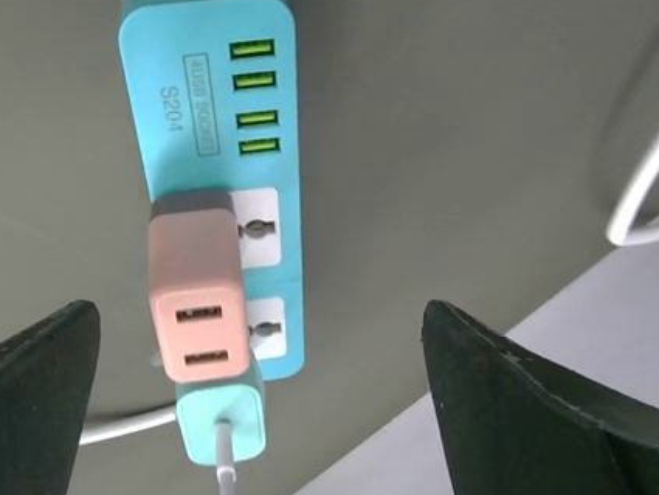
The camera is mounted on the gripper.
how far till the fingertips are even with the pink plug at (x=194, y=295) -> approximately 0.011 m
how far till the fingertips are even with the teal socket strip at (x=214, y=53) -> approximately 0.067 m
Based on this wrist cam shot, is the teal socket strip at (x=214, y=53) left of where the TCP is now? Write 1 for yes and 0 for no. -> 1
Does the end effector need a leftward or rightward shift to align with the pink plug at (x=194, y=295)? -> left
